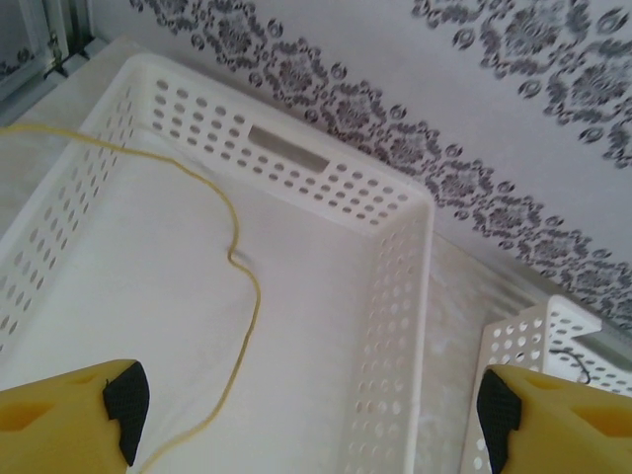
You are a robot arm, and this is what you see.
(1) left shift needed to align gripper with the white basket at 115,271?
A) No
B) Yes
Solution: B)
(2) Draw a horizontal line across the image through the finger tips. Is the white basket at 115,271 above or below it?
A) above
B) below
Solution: A)
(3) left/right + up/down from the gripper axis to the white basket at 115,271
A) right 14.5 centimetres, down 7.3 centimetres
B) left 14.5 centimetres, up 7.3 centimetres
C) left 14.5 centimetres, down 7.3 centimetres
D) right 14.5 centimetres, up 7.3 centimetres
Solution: C)
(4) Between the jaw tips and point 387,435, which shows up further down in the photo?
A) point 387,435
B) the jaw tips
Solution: A)
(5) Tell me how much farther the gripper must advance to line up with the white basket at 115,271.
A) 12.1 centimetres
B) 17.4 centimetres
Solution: B)
